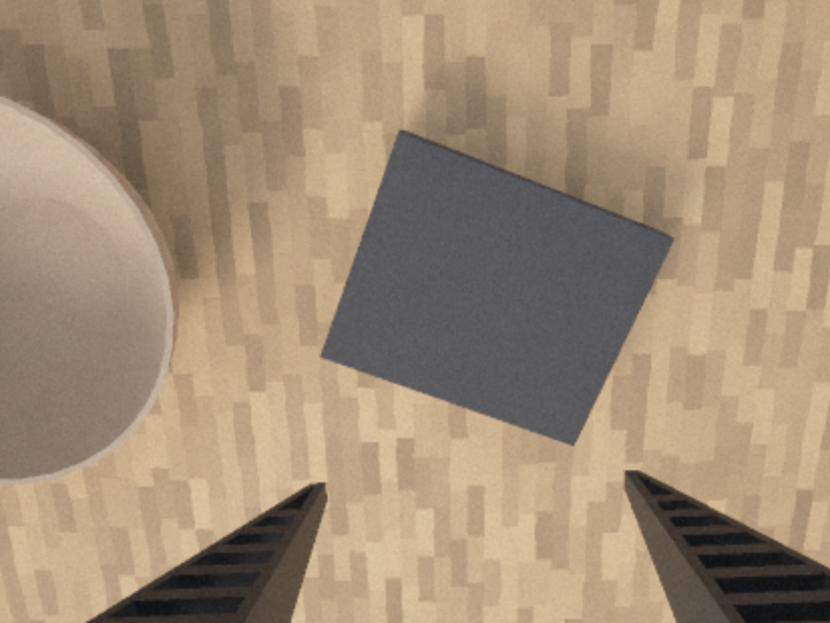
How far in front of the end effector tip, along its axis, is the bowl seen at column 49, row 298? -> 16.3 centimetres in the pointing direction.
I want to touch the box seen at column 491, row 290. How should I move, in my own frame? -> 1.1 centimetres right, 1.8 centimetres up and 14.4 centimetres forward.
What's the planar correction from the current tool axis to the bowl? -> 22.5 centimetres left and 1.0 centimetres up, then it's aligned.
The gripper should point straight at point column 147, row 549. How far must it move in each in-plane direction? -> Roughly 19.7 centimetres left and 15.3 centimetres down.
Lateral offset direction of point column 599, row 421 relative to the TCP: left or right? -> Hmm, right.
